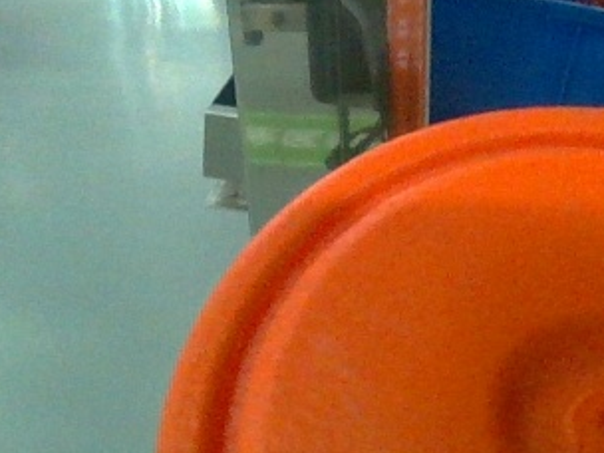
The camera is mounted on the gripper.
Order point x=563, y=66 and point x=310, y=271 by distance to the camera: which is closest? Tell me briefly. Closer: point x=310, y=271
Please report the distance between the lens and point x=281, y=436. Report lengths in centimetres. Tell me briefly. It's roughly 7.4cm from the lens.
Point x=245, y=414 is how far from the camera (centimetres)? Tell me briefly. Around 7.6cm.
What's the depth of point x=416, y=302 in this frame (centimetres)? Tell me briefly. It's roughly 7.9cm from the lens.
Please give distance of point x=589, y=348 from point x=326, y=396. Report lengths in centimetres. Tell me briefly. It comes to 2.6cm.
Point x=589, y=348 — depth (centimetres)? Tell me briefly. 7.5cm, roughly.
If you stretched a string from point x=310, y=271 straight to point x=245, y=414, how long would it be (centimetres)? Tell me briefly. They're about 1.5cm apart.
